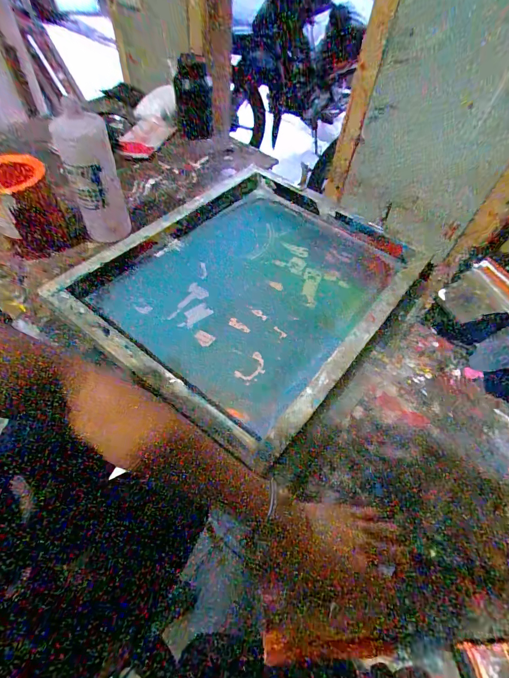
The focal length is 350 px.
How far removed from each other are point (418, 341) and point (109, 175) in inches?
23.80

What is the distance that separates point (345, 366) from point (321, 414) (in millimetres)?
86

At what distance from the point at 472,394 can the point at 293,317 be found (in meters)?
0.304

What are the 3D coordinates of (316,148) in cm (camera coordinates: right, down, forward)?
(41.5, -126.3, 234.3)

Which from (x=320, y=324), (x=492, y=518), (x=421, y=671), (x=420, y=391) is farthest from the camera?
(x=320, y=324)

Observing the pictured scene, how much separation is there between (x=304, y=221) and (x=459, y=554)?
64.9 centimetres

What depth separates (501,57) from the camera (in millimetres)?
539

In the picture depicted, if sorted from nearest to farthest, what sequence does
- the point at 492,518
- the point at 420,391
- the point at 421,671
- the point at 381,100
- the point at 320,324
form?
the point at 421,671 < the point at 492,518 < the point at 420,391 < the point at 320,324 < the point at 381,100

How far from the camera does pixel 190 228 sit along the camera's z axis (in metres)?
0.694

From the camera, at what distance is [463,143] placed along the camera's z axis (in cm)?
67.2

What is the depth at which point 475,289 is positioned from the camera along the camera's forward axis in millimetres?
615

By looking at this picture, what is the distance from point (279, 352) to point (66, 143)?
47.4cm

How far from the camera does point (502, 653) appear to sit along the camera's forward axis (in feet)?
1.117

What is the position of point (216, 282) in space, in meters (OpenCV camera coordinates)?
(-0.069, -0.104, 0.649)

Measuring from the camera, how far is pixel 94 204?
618 millimetres

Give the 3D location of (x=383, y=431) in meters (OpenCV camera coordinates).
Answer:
(0.183, 0.131, 0.500)

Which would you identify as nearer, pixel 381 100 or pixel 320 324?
pixel 320 324

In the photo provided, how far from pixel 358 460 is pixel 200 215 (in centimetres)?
52.8

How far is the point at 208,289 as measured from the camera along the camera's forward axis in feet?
2.088

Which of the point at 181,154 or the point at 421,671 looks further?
the point at 181,154

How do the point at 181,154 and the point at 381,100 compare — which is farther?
the point at 181,154

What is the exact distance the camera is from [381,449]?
48.5cm

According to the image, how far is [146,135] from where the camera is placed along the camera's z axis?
0.905m
